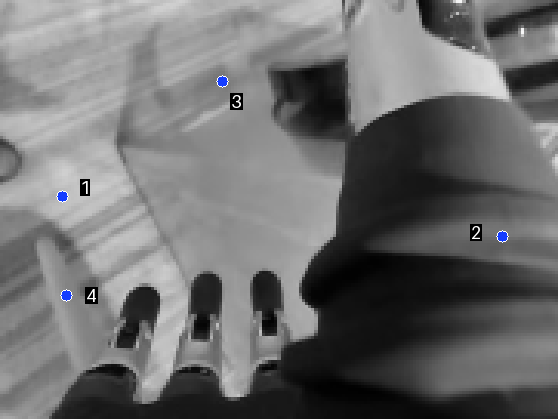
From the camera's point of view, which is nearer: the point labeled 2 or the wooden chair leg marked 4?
The point labeled 2

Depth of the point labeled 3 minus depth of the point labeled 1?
Around 130 mm

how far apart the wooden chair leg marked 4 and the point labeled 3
Around 447 mm

